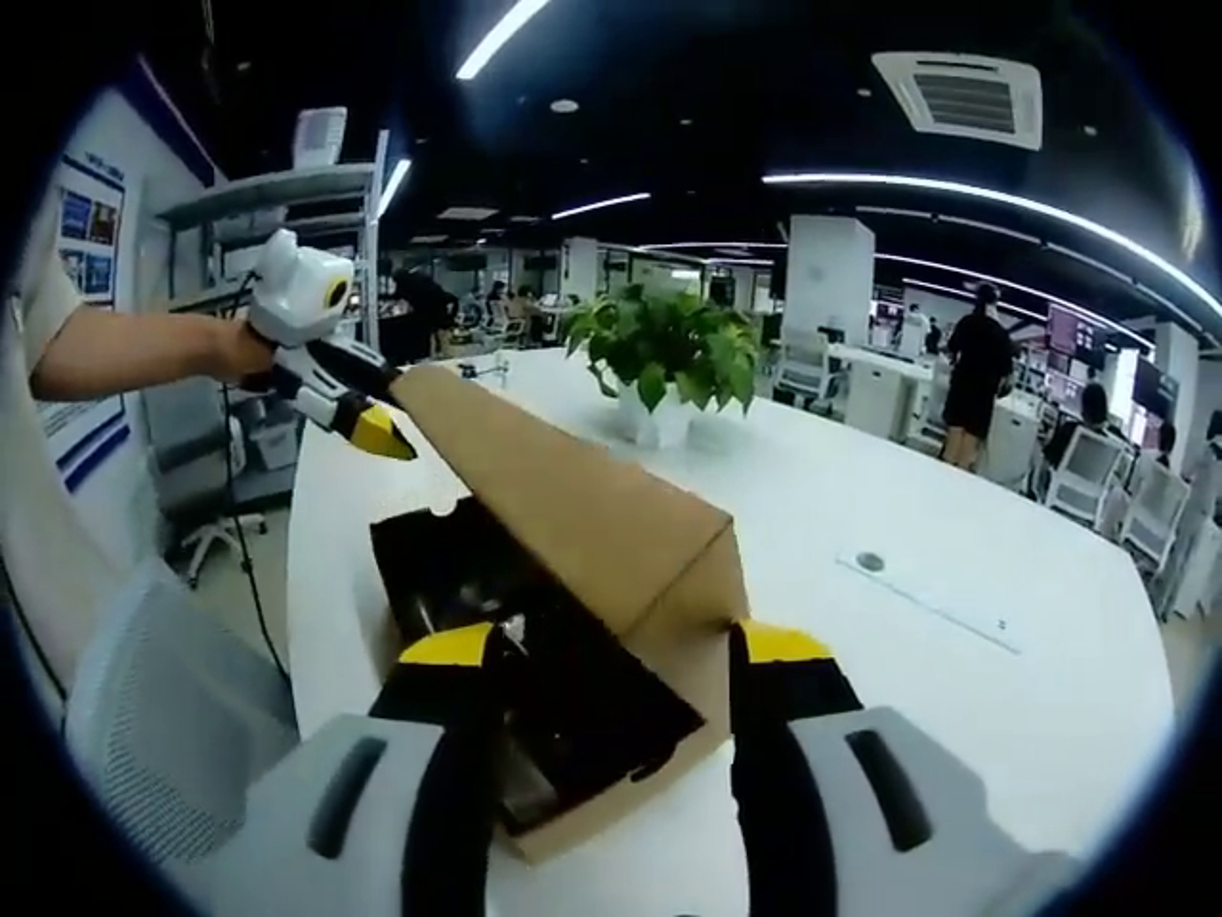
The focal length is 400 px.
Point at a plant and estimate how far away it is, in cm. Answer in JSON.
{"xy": [655, 342], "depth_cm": 63.1}
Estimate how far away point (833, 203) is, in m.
4.003
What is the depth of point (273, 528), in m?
1.520
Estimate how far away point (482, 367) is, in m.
1.319
